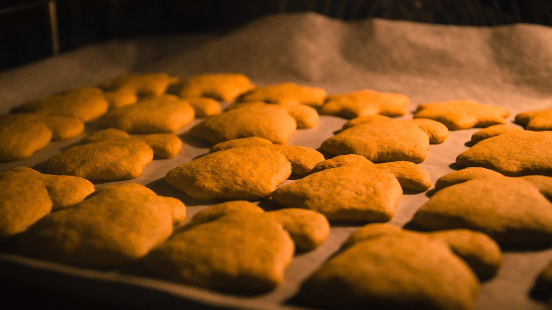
* **camera depth of the baked cookie seen at (229,249):** 0.29 m.
